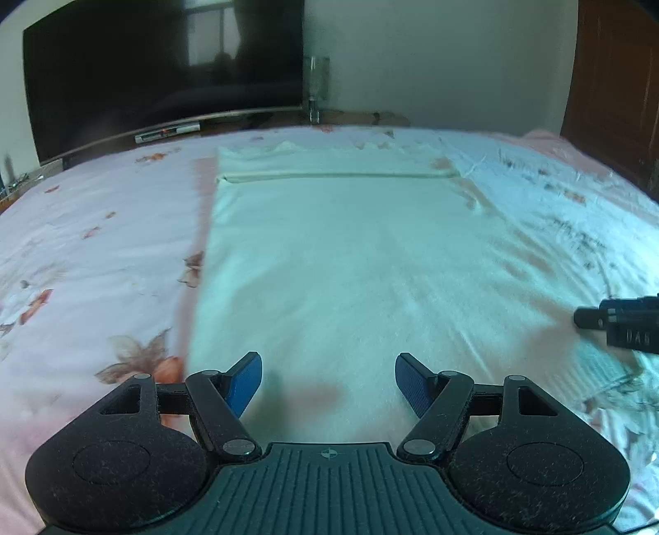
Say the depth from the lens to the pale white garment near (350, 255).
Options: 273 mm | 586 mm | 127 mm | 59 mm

273 mm

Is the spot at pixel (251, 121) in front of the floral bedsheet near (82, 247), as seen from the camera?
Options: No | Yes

No

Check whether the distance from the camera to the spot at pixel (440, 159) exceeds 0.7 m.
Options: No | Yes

No

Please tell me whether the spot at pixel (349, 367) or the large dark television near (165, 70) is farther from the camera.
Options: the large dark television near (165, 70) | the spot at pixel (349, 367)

the large dark television near (165, 70)

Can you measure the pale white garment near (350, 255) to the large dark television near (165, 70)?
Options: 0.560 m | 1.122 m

1.122 m

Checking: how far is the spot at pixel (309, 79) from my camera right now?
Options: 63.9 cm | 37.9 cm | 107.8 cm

107.8 cm

